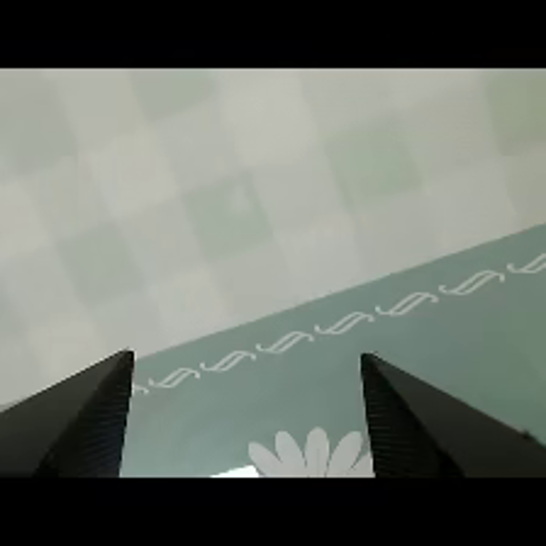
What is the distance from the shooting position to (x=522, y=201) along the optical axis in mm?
288

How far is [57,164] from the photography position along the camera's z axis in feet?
1.018

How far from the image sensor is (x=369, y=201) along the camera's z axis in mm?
297

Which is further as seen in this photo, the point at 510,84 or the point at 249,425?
the point at 249,425

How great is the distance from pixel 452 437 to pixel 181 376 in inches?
10.71

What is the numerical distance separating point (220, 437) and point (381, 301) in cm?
12.8

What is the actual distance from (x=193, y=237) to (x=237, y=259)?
0.086 feet

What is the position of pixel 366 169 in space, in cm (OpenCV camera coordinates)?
(5.6, -5.7, 29.2)

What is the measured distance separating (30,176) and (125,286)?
0.077 m

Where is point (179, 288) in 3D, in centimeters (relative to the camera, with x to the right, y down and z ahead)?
(-4.2, 0.4, 32.5)

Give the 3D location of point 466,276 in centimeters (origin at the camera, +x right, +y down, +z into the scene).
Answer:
(11.0, -0.3, 30.4)

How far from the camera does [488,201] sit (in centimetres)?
29.0

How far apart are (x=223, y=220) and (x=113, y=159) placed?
0.065 meters

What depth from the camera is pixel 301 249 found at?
310mm

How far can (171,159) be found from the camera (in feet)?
0.992

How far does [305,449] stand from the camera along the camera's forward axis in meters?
0.349

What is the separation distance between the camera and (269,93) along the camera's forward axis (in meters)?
0.286

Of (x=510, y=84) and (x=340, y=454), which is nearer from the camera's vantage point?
(x=510, y=84)

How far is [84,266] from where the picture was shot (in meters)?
0.328

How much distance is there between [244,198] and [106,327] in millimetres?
112
